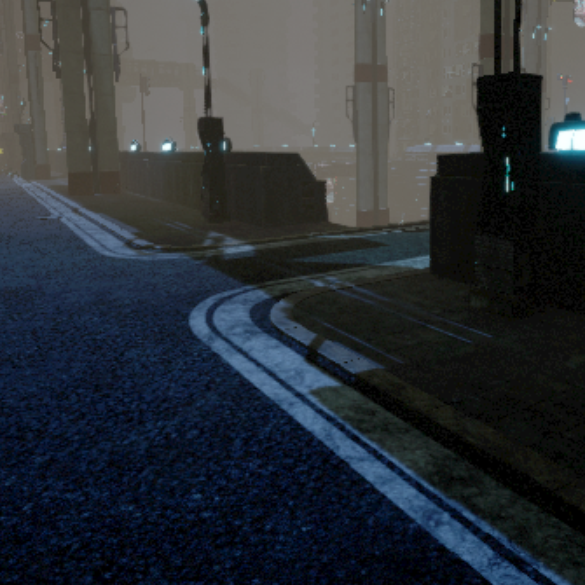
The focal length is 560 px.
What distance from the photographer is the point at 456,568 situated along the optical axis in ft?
9.91

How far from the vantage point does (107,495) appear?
392 centimetres

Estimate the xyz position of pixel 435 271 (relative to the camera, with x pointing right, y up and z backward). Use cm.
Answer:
(238, 37, -900)

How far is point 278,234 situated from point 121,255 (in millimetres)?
3702

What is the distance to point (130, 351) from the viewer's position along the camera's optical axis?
6.41 metres

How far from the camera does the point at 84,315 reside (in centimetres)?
785

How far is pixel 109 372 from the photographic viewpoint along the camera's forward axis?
5.88 m

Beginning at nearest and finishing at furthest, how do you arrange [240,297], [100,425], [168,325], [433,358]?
1. [100,425]
2. [433,358]
3. [168,325]
4. [240,297]

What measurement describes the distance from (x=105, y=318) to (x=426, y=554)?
5560 mm

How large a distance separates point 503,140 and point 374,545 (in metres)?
5.24

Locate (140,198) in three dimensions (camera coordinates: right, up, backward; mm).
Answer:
(-6463, 4277, -25041)

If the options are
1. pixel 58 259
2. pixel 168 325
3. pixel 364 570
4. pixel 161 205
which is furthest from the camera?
pixel 161 205

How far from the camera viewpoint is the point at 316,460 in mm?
4094

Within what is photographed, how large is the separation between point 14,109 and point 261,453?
2648 inches

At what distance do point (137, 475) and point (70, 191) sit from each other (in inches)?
989

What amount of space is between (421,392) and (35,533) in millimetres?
2900

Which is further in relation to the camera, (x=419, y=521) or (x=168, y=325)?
(x=168, y=325)

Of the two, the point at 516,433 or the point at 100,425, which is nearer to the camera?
the point at 516,433

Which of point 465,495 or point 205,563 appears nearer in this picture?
point 205,563

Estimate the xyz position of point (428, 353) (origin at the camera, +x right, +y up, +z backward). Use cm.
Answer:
(143, -60, -582)

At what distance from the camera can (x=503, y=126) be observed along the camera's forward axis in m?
6.67

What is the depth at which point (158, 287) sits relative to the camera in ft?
30.0

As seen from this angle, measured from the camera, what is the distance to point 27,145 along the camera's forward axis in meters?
41.5
